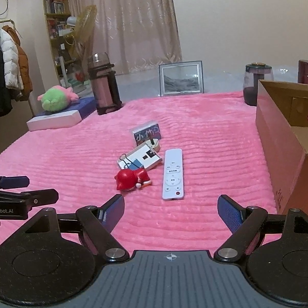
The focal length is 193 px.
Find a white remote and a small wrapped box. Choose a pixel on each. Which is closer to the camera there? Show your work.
White remote: at (173, 174), depth ≈ 38.4 cm
Small wrapped box: at (146, 133), depth ≈ 50.9 cm
Comparison: 38.4 < 50.9
Closer: white remote
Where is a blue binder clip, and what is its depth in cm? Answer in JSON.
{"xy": [137, 163], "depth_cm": 42.6}
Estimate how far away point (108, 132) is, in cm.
64.2
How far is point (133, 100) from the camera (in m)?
0.87
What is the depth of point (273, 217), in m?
0.09
